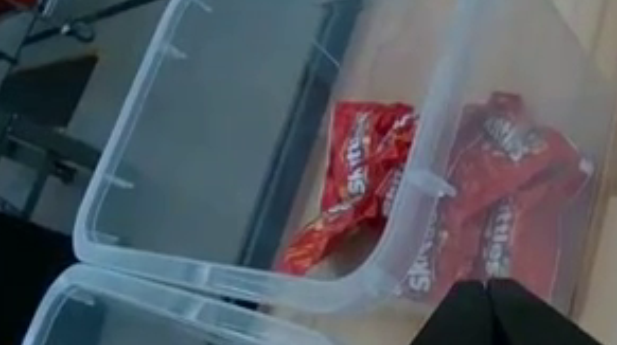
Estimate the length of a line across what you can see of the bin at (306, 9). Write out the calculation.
Physical size ~ 26.9 cm
Edge pixels: (153, 38), (607, 134)
Size in the image = sqrt((607 - 153)**2 + (134 - 38)**2) = 464 px
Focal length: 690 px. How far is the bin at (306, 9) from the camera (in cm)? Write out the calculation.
Distance from the camera = focal length * physical size / size in the image = 690 * 26.9 / 464 = 40.0 cm
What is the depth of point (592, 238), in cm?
34.2
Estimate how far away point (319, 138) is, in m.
0.520
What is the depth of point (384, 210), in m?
0.413
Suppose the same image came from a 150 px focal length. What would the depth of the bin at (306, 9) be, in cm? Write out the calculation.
Distance from the camera = focal length * physical size / size in the image = 150 * 26.9 / 464 = 8.7 cm
